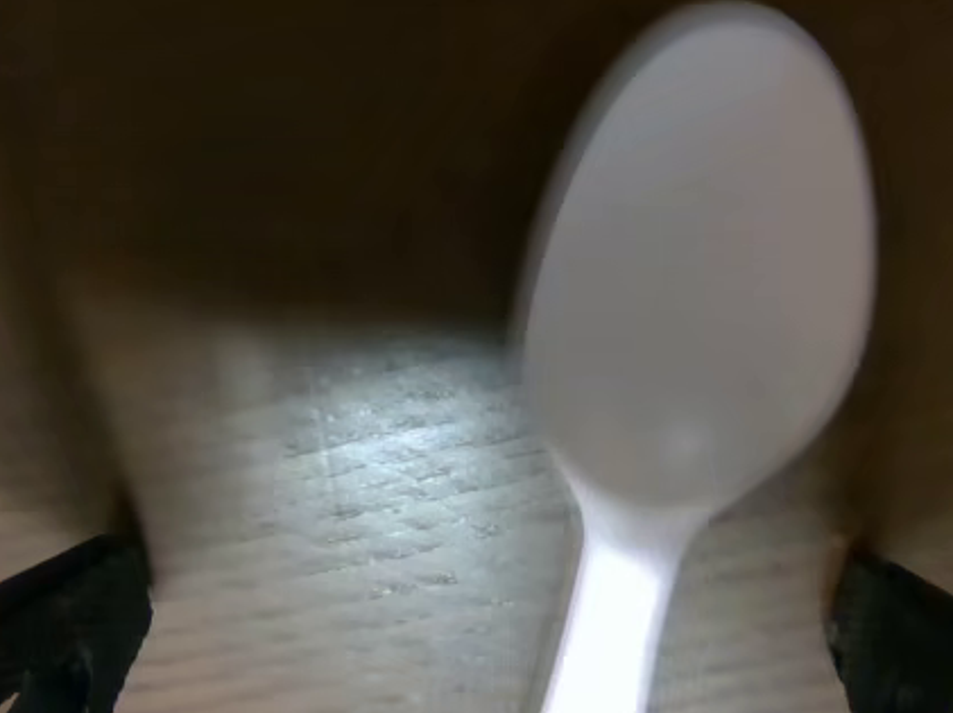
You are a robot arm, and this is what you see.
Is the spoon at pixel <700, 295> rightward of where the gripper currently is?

Yes.

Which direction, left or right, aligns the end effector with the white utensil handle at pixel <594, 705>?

Right.

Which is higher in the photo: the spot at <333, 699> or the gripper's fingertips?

The gripper's fingertips.

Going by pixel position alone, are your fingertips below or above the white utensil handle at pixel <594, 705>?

Above.

